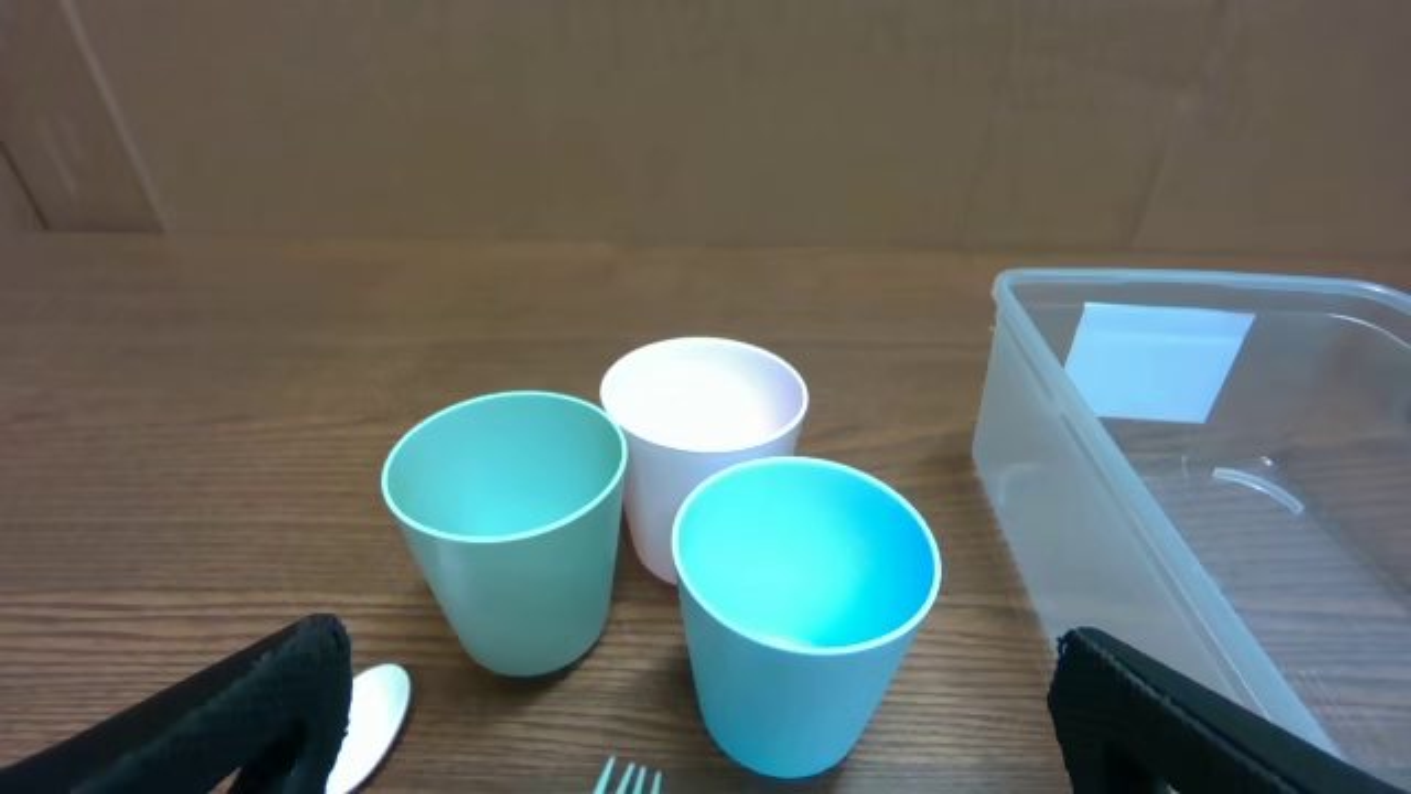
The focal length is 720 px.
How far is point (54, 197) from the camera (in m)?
0.56
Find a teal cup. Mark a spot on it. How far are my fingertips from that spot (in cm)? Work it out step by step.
Where the fingertips would meet: pixel (700, 653), depth ≈ 9.5 cm
Teal cup: pixel (501, 473), depth ≈ 27.7 cm
Ahead = object depth - fingertip depth = 27.7 - 9.5 = 18.2 cm
Right of the fingertips ≈ -7.9 cm
Down from the fingertips ≈ -0.5 cm
Straight-line distance = √(ahead² + right² + down²) = √(18.2² + (-7.9)² + (-0.5)²) = 19.8 cm
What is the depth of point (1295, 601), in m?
0.30
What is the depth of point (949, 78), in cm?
52.2
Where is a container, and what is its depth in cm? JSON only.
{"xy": [1193, 433], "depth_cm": 36.7}
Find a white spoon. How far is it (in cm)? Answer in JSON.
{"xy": [384, 682], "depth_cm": 25.2}
